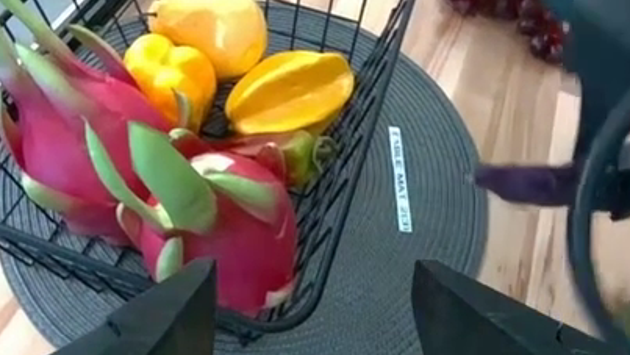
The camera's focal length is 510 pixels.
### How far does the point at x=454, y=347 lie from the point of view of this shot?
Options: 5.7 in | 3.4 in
3.4 in

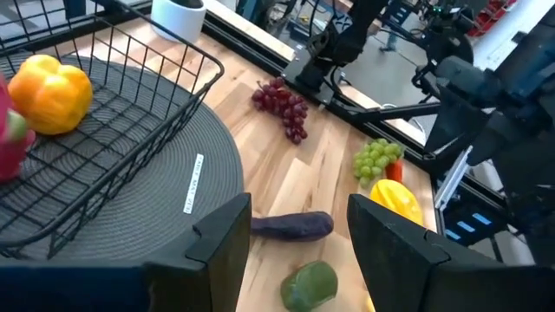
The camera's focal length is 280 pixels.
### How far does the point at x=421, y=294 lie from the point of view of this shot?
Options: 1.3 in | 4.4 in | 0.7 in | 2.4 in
2.4 in

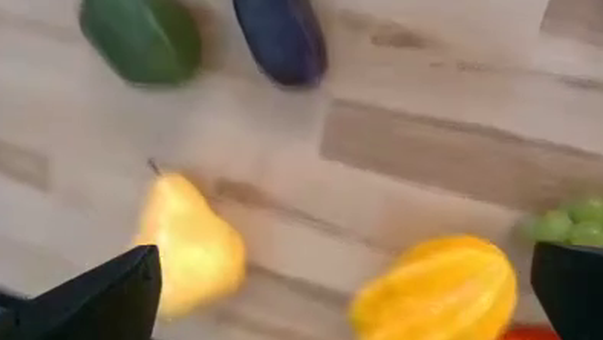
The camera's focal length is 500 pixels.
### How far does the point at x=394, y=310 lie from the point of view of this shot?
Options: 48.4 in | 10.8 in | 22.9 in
10.8 in

